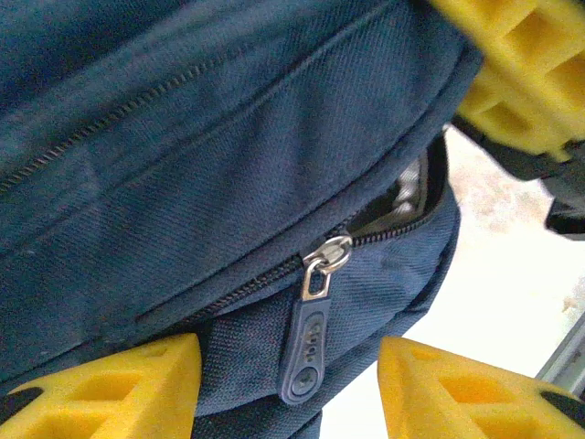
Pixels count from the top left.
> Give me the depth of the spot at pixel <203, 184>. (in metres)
About 0.082 metres from the camera.
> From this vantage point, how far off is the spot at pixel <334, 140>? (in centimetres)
The spot at pixel <334, 140> sits about 8.2 centimetres away.
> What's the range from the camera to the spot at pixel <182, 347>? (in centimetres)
About 8.2 centimetres from the camera.
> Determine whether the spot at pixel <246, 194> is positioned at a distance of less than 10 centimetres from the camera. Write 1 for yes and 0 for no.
1
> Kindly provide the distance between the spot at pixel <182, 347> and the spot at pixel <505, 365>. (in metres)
I'd say 0.311 metres.
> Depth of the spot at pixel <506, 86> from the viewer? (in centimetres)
7.6 centimetres from the camera.
